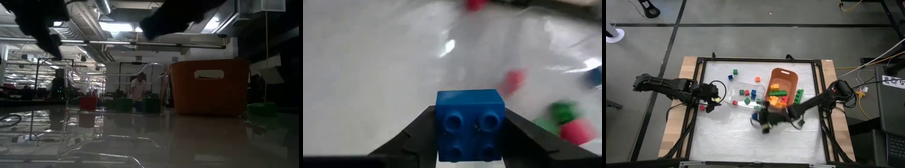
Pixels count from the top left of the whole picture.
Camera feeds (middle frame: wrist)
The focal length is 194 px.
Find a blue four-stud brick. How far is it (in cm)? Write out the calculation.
Location: (469, 123)
Opposite edges: (469, 90), (471, 161)
Size in pixels = sqrt((471 - 469)^2 + (161 - 90)^2) = 71 px
Physical size ≈ 3.5 cm
Depth = focal length * physical size / size in pixels = 194 * 3.5 / 71 = 9.6 cm
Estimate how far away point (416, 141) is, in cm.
6.6
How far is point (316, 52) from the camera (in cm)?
27.9
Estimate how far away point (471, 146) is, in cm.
9.2
